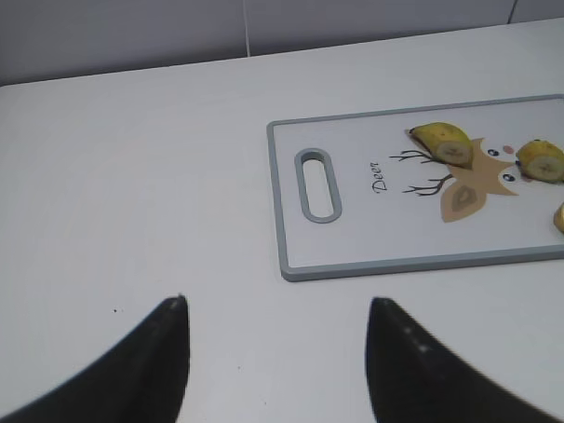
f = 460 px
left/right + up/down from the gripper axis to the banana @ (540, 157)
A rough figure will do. 26 cm to the right; 4 cm down
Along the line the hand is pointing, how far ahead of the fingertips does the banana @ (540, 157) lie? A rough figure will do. 34 cm
